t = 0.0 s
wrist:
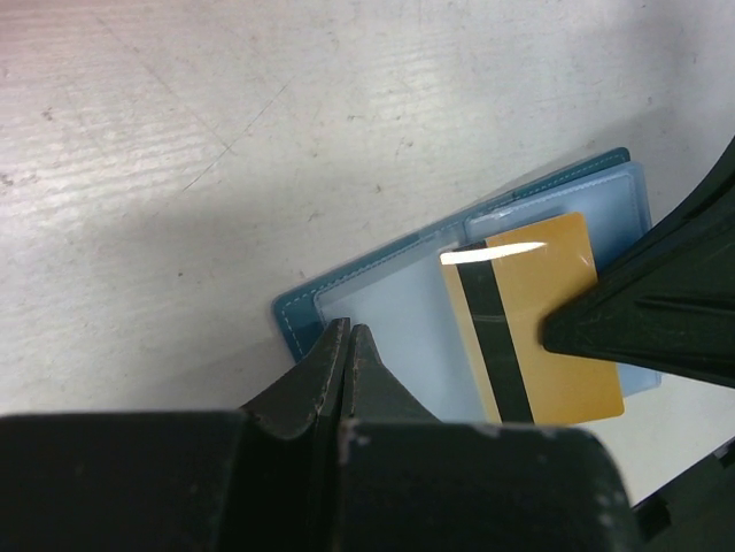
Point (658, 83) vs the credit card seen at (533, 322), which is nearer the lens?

The credit card seen at (533, 322) is closer to the camera.

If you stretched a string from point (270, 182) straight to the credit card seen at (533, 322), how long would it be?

Roughly 109 millimeters in a straight line.

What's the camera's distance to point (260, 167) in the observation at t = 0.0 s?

It's roughly 139 millimeters from the lens.

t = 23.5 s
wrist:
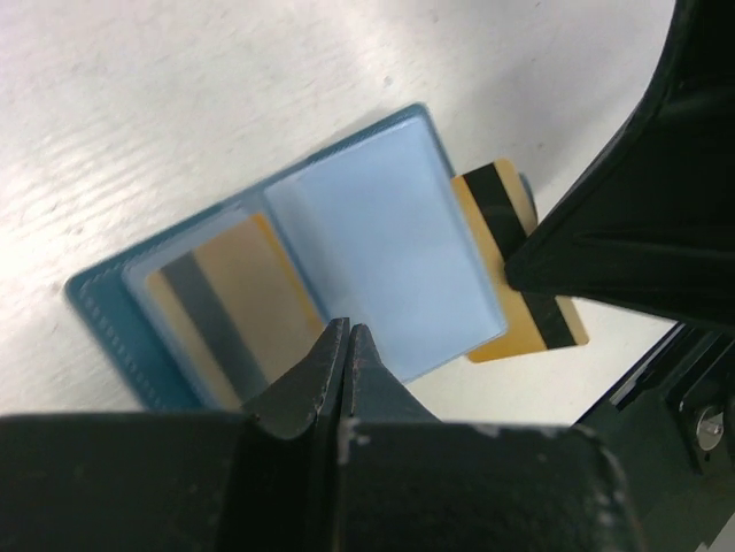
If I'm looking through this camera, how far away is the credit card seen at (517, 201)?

167 millimeters from the camera.

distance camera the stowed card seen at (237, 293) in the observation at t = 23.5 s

The stowed card seen at (237, 293) in the observation at t = 23.5 s sits about 153 millimeters away.

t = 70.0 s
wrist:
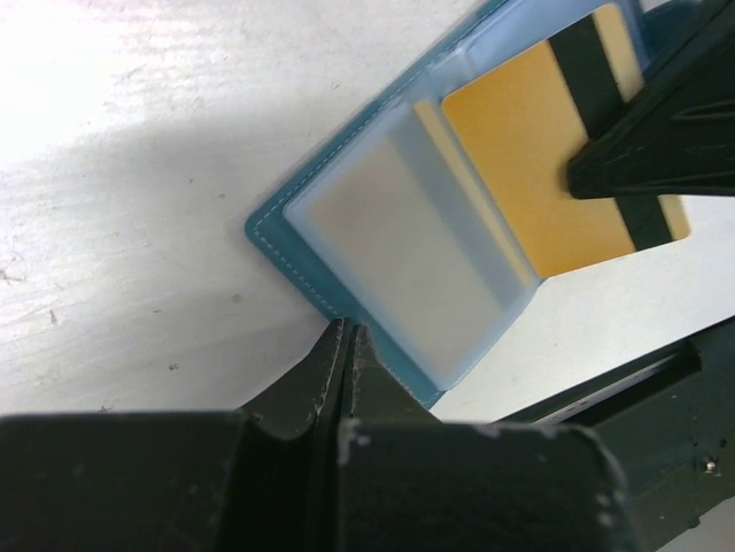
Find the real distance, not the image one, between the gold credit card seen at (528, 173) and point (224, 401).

About 130 millimeters.

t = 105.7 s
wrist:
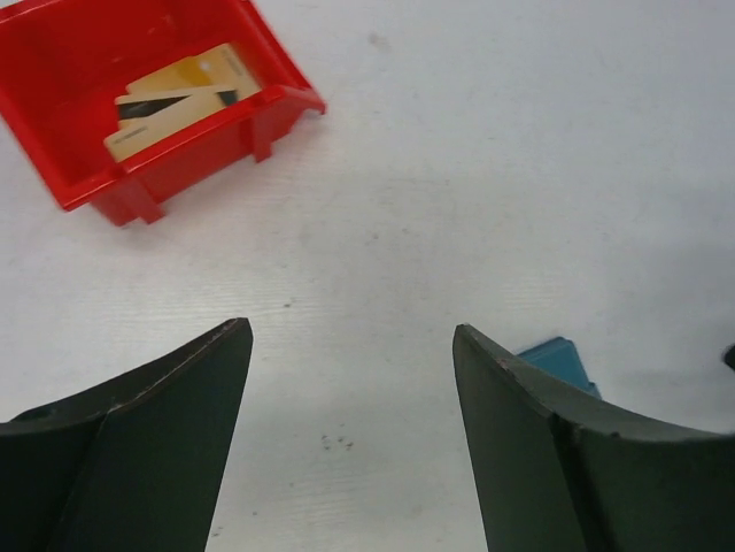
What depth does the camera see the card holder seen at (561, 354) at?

That's 342 millimeters.

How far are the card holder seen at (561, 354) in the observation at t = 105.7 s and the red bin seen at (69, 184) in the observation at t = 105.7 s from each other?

I'd say 345 millimeters.

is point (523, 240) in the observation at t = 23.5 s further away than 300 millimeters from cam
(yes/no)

no

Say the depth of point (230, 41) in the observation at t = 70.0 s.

Looks like 121 millimeters.

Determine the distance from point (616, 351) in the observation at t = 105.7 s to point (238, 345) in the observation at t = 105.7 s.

approx 341 millimeters

